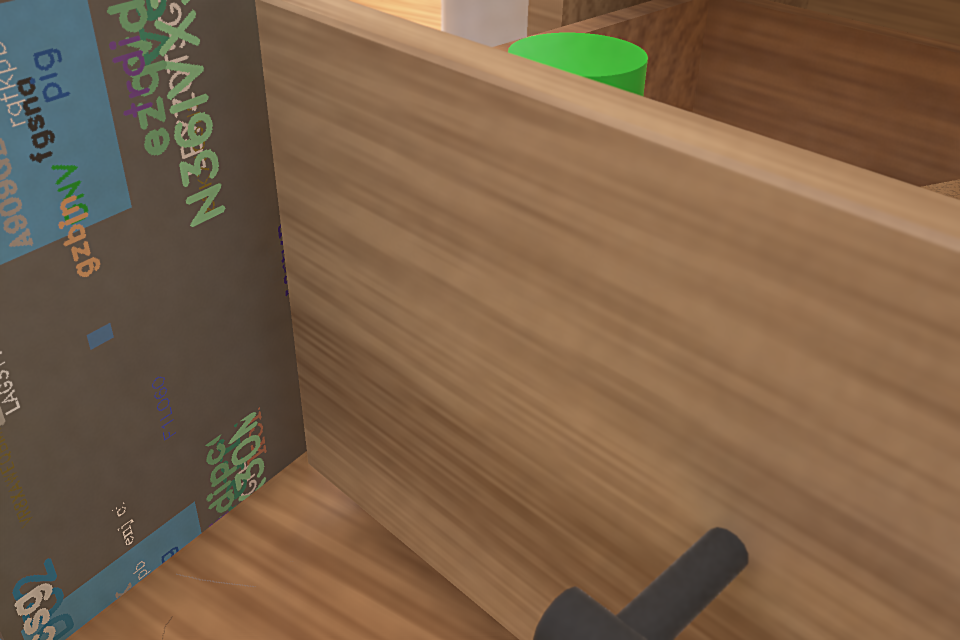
Q1. Need the farther of the spot at pixel x=627, y=516 and the spot at pixel x=772, y=134 from the camera.
A1. the spot at pixel x=772, y=134

Q2. How far away does the spot at pixel x=103, y=104 sit from the point where this was shot?
A2. 18.3 cm

Q3. How do the spot at pixel x=467, y=408 and the spot at pixel x=923, y=394 compare, which is closer to the camera?
A3. the spot at pixel x=923, y=394

Q4. Can you measure the spot at pixel x=467, y=408 to the spot at pixel x=856, y=157?
A4. 15.5 cm

Q5. please estimate depth for the spot at pixel x=225, y=161
A5. 21.5 cm

